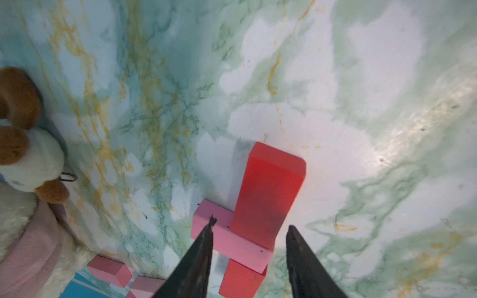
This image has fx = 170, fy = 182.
Question: In gripper-forward terms, how far away is the small pink rectangular block at column 144, row 287 from the tips?
Answer: 1.9 inches

Question: In gripper-forward terms, how far away is the red block at column 242, row 280 from the tips?
Answer: 0.3 inches

Question: For alignment with the small pink rectangular block at column 144, row 287, what lateral step should the arm take?
Answer: left: 5.2 inches

Question: up or down in the picture so the gripper points at the small pink rectangular block at column 144, row 287
Answer: down

Question: What is the vertical displacement of the red block at column 242, row 280 from the gripper axis in the gripper frame?
Answer: down: 2.5 inches

